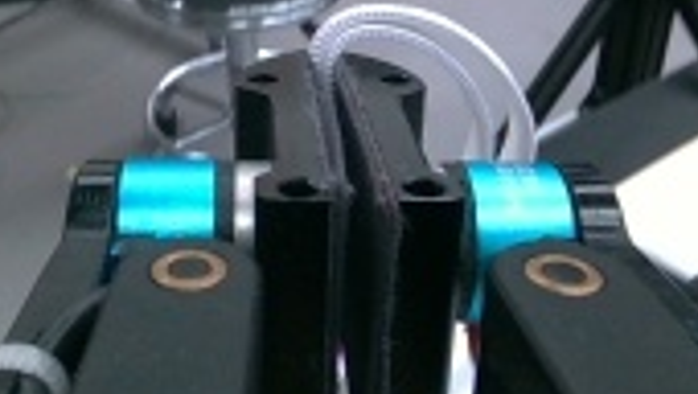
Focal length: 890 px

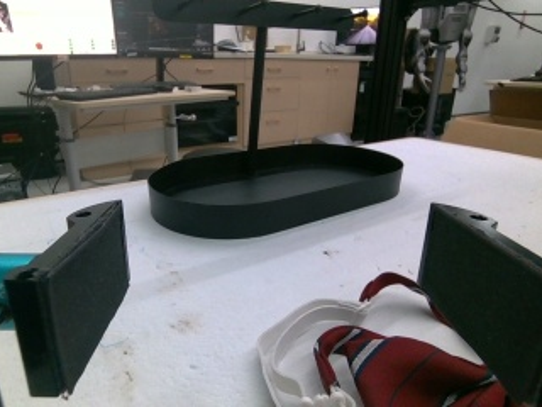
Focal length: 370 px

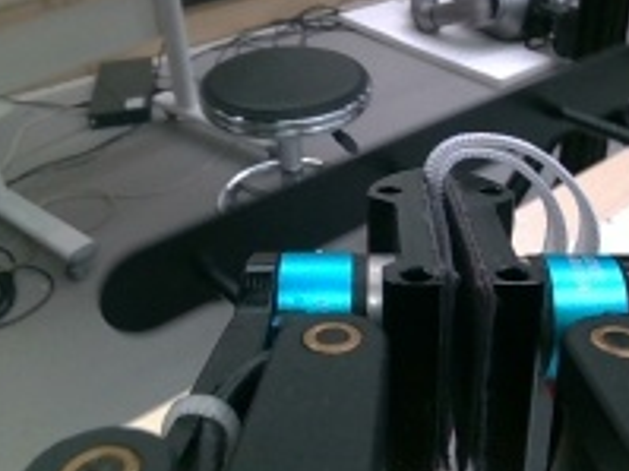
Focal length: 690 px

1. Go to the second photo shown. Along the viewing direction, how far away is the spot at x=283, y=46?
3.419m
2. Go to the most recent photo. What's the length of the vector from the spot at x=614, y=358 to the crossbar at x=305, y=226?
0.129m
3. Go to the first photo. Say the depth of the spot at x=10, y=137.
1.636m
